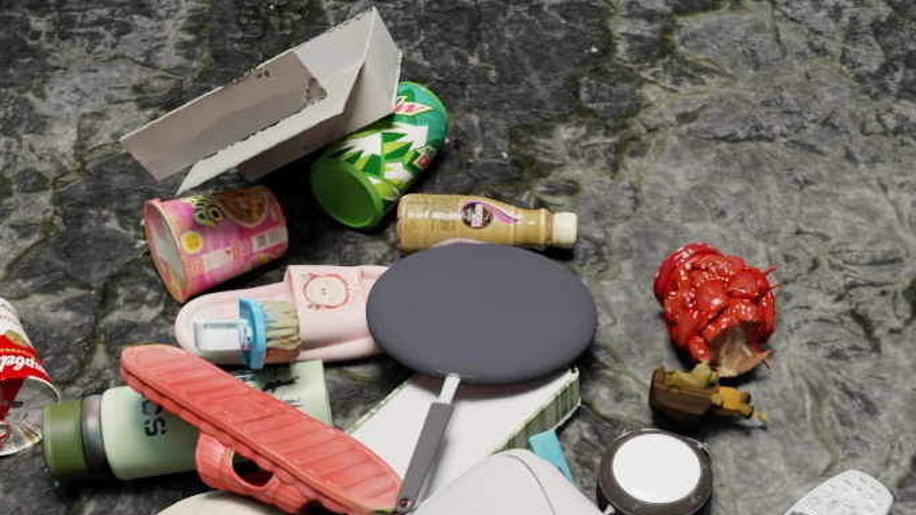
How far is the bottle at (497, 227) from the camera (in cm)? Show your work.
Edge pixels: (396, 224), (577, 219)
Physical size across the view ~ 16.9 cm
Size in the image = sqrt((577 - 396)**2 + (224 - 219)**2) = 181 px
Focal length ~ 1240 px
Distance from the camera = focal length * physical size / size in the image = 1240 * 16.9 / 181 = 115.8 cm
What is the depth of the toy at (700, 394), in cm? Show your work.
Edge pixels: (648, 400), (751, 396)
Physical size across the view ~ 8.5 cm
Size in the image = sqrt((751 - 648)**2 + (400 - 396)**2) = 103 px
Distance from the camera = focal length * physical size / size in the image = 1240 * 8.5 / 103 = 102.3 cm
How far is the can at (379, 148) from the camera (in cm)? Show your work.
Edge pixels: (326, 212), (439, 99)
Physical size across the view ~ 15.7 cm
Size in the image = sqrt((439 - 326)**2 + (212 - 99)**2) = 160 px
Distance from the camera = focal length * physical size / size in the image = 1240 * 15.7 / 160 = 121.7 cm
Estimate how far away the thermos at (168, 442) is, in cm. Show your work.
Edge pixels: (42, 444), (330, 405)
Physical size across the view ~ 23.8 cm
Size in the image = sqrt((330 - 42)**2 + (444 - 405)**2) = 291 px
Distance from the camera = focal length * physical size / size in the image = 1240 * 23.8 / 291 = 101.4 cm
